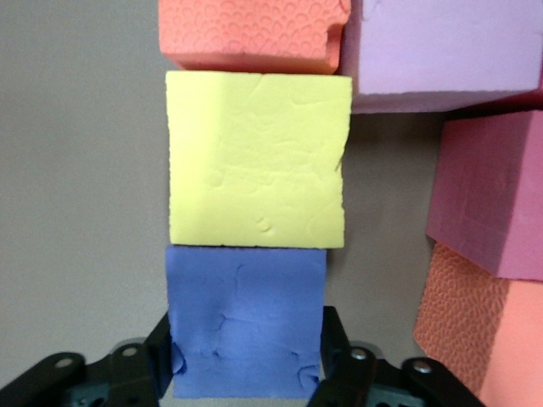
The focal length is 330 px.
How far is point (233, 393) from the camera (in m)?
0.126
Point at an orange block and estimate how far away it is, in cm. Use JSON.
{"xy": [238, 36], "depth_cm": 10.1}
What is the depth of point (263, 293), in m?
0.119
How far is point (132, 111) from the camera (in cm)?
16.4
